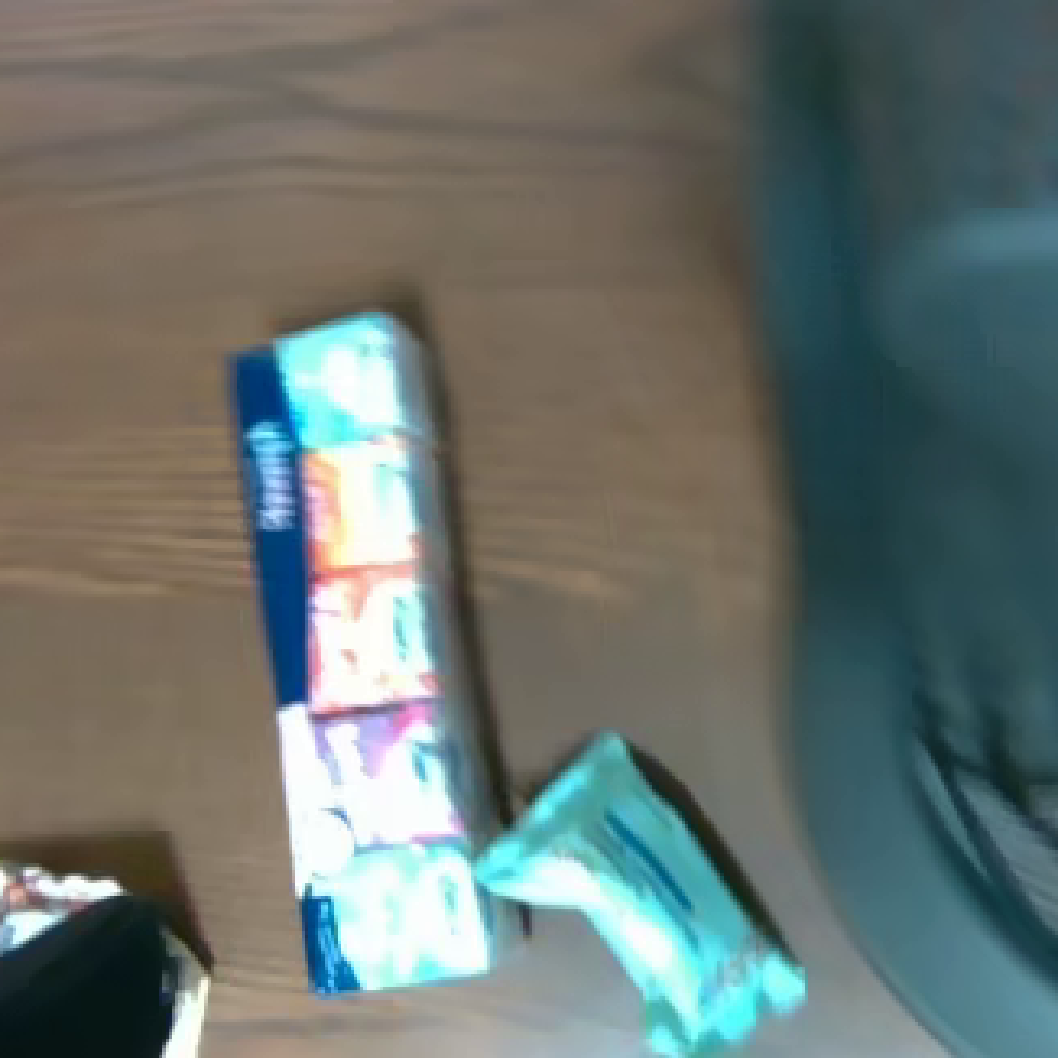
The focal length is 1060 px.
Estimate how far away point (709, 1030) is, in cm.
39.3
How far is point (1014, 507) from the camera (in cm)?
40.5
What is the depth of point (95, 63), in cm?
54.8
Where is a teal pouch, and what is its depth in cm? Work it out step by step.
Location: (605, 858)
Opposite edges: (538, 798), (761, 1020)
Span in pixels = √((761 − 538)² + (1020 − 798)²) = 315 px
True span ≈ 12.2 cm
Distance = focal length × true span / span in pixels = 1060 × 12.2 / 315 = 41.1 cm
